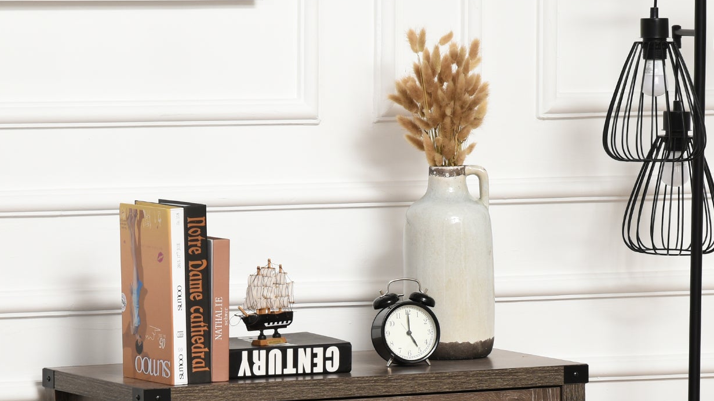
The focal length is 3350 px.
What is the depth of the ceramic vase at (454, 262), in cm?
562.4
